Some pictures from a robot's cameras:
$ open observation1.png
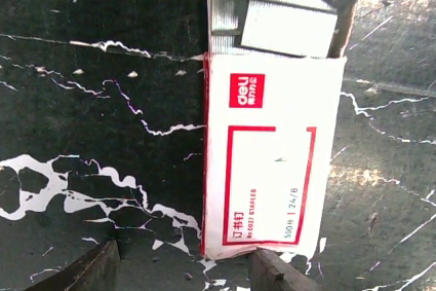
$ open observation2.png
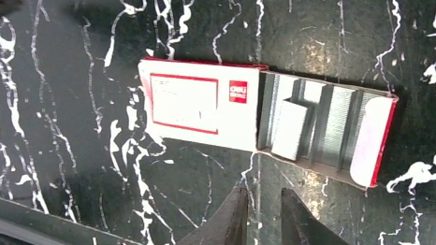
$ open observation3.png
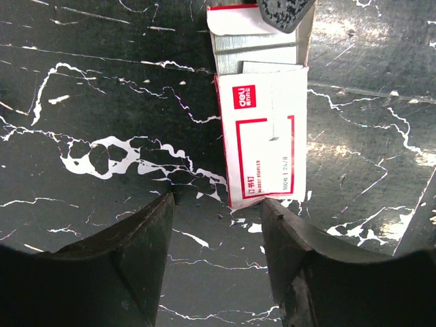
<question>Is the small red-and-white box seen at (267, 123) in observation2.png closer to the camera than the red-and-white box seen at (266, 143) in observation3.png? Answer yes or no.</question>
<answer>no</answer>
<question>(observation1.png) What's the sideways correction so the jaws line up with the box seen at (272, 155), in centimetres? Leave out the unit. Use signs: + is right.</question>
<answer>2.8</answer>
